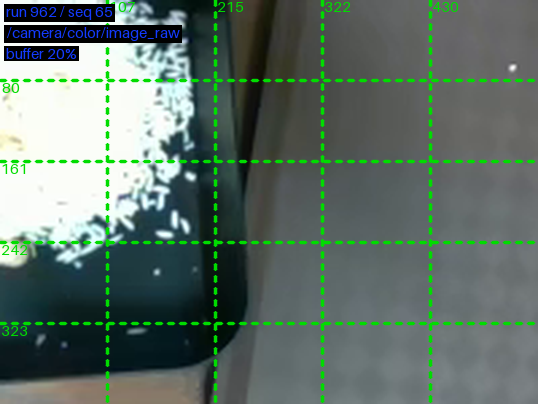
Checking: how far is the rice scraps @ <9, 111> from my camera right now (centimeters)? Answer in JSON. {"result_cm": 31.9}
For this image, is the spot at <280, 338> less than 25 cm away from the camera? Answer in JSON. {"result": false}
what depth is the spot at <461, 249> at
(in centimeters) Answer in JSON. {"result_cm": 35.2}
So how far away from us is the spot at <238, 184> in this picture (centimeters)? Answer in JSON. {"result_cm": 31.1}
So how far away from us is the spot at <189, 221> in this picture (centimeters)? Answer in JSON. {"result_cm": 33.3}
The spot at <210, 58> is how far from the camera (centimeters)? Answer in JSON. {"result_cm": 33.2}
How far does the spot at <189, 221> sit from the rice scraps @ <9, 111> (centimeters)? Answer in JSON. {"result_cm": 7.7}
